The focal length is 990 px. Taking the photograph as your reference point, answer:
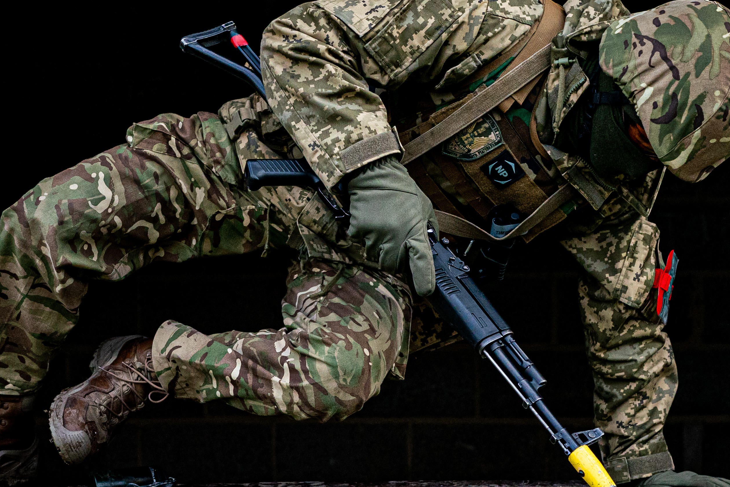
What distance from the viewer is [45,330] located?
253 cm

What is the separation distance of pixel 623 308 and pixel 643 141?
0.51 meters

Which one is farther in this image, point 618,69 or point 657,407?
point 657,407

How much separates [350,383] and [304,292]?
11.6 inches

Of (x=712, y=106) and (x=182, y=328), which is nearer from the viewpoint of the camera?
(x=712, y=106)

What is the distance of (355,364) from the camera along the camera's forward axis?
2.36 m

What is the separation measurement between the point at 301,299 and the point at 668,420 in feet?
7.04

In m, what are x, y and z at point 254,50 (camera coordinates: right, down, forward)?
(-0.36, -0.63, 3.19)

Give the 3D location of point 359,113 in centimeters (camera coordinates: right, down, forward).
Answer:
(-1, -30, 223)

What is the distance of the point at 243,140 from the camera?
2.52 m

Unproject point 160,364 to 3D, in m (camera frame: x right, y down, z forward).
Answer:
(-0.49, 0.29, 2.46)

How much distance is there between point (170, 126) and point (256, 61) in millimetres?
281

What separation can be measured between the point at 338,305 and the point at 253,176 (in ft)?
1.25

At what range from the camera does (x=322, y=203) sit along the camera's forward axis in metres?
2.49

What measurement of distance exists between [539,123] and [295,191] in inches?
25.1

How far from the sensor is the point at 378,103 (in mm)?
2267

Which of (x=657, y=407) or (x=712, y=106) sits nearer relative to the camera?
(x=712, y=106)

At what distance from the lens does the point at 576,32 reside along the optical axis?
231cm

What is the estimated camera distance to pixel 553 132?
2.39m

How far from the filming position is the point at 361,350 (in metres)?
2.37

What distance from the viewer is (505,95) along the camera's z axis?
2.36m
